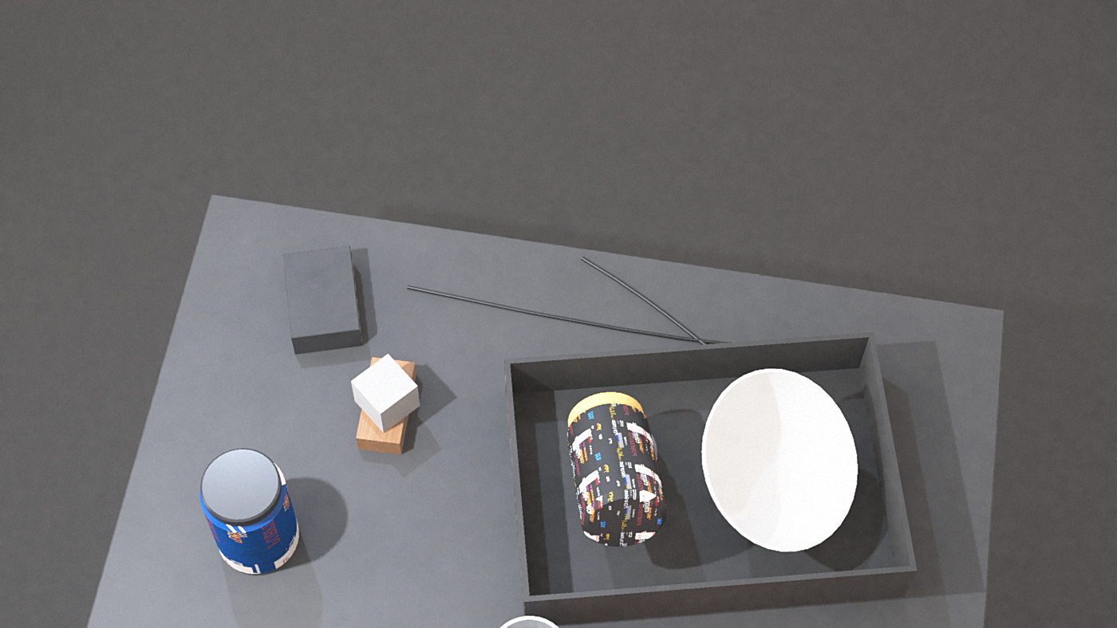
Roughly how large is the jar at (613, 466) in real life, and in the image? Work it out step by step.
Real span ≈ 15.4 cm
Edges: (599, 393), (629, 545)
Span in the image = √((629 − 599)² + (545 − 393)²) = 155 px
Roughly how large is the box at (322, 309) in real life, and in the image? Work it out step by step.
Real span ≈ 10.9 cm
Edges: (316, 250), (327, 349)
Span in the image = √((327 − 316)² + (349 − 250)²) = 100 px
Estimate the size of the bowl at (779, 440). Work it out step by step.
Real span ≈ 17.8 cm
Edges: (779, 370), (779, 550)
Span in the image = 550 − 370 = 180 px
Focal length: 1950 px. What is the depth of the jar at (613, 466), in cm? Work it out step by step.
Distance = focal length × real span ÷ span in the image = 1950 × 15.4 ÷ 155 = 193.7 cm
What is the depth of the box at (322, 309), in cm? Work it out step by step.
Distance = focal length × real span ÷ span in the image = 1950 × 10.9 ÷ 100 = 212.6 cm
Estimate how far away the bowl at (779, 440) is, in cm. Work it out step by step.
Distance = focal length × real span ÷ span in the image = 1950 × 17.8 ÷ 180 = 192.8 cm
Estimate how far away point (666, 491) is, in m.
1.991
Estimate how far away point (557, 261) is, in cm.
211.9
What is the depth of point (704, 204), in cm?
297.2
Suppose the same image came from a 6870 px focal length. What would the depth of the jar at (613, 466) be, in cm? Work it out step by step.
Distance = focal length × real span ÷ span in the image = 6870 × 15.4 ÷ 155 = 682.6 cm
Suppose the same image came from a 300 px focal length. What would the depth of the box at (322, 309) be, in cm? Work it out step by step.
Distance = focal length × real span ÷ span in the image = 300 × 10.9 ÷ 100 = 32.7 cm
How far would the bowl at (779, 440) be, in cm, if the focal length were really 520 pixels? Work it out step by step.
Distance = focal length × real span ÷ span in the image = 520 × 17.8 ÷ 180 = 51.4 cm
